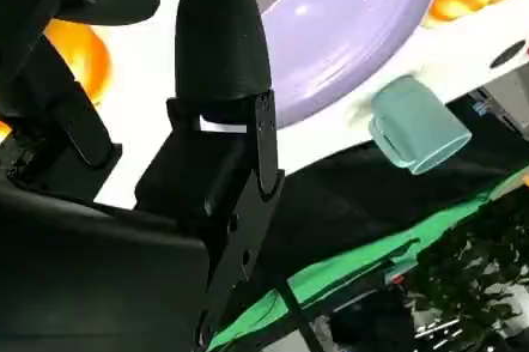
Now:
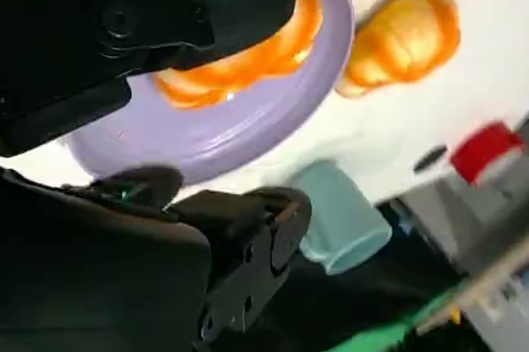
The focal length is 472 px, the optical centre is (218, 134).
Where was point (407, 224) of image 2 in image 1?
[482, 106]
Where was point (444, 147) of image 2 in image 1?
[522, 42]
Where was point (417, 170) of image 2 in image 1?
[493, 66]
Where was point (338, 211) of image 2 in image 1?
[420, 123]
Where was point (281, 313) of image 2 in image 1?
[363, 200]
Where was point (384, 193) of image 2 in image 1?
[460, 92]
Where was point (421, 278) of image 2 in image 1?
[496, 157]
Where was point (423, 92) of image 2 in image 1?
[501, 2]
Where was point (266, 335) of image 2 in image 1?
[350, 220]
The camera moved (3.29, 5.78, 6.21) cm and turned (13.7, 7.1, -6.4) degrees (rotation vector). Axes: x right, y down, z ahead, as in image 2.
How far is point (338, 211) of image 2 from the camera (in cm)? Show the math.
Same point in image 1: (420, 123)
Lens distortion: small
Without the rotation = (420, 123) rotated by (-13.7, -7.1, 6.4) degrees = (352, 255)
Shift in y = 255 − 211 = 44 px
Pixels from centre = 255 − 134 = 121 px
Depth = (focal length × move down − pixels from centre × move ahead) ÷ shift = (472 × 5.78 − 121 × 6.21) ÷ 44 = (2728.16 − 751.41) ÷ 44 = 1976.75 ÷ 44 = 44.9 cm
